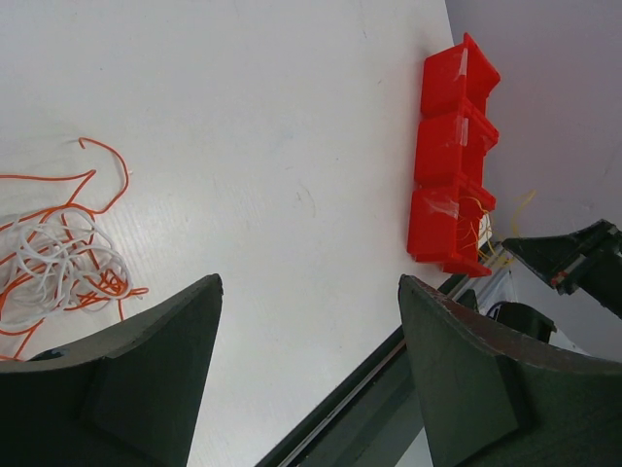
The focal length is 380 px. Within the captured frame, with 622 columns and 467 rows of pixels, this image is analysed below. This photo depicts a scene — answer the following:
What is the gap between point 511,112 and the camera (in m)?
0.758

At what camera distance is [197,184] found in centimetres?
35.0

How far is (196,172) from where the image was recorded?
349 millimetres

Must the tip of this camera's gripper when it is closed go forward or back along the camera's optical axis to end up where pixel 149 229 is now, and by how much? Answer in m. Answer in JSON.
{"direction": "forward", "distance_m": 0.167}

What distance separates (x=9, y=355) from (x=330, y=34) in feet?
1.542

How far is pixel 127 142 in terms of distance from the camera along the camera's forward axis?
308 mm

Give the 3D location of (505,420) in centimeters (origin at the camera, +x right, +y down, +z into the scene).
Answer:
(3.4, 3.2, 6.8)

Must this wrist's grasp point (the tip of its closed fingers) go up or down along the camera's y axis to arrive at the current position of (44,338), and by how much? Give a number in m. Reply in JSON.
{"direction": "down", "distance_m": 0.051}

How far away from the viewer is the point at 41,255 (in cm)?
26.5

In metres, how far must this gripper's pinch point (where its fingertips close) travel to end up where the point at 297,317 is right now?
0.285

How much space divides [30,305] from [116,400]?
24.5 cm

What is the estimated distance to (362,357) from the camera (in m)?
0.498

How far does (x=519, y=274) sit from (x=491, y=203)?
0.342 m

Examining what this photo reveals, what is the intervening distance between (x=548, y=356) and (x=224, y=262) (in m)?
0.322

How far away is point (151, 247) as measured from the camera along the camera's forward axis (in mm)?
318

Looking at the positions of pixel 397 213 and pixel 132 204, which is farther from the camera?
pixel 397 213

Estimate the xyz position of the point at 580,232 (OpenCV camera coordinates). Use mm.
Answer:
(334, -10, 472)

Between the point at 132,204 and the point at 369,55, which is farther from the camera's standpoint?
the point at 369,55

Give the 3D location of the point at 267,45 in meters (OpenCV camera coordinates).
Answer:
(-0.050, -0.212, 0.414)

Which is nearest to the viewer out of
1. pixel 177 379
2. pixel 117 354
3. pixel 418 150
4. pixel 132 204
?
pixel 117 354

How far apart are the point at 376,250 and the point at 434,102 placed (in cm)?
27.0

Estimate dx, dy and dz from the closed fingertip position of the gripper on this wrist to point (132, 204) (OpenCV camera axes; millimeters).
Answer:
(-146, -46, 160)

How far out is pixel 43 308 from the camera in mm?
265

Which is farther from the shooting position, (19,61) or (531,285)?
(531,285)

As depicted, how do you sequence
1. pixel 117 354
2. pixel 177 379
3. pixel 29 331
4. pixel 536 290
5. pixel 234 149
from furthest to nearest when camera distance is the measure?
pixel 536 290 > pixel 234 149 > pixel 29 331 > pixel 177 379 > pixel 117 354

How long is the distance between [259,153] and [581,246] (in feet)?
1.322

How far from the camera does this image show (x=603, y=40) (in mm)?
631
